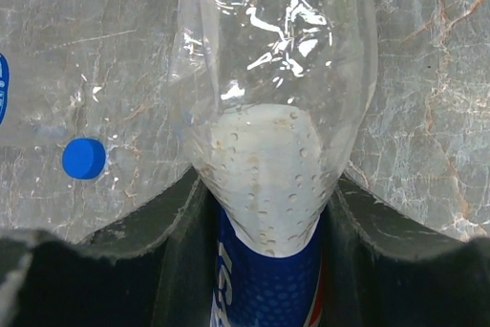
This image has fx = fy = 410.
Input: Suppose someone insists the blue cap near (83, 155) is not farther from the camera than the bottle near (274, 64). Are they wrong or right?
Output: wrong
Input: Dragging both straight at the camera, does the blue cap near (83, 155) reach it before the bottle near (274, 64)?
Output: no
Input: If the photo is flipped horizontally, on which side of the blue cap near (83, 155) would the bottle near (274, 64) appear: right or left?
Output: left
